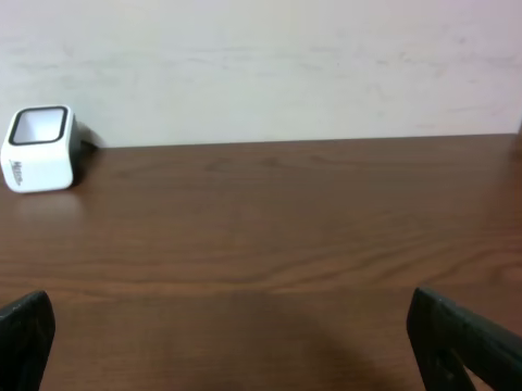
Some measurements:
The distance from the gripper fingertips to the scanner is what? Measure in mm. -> 443 mm
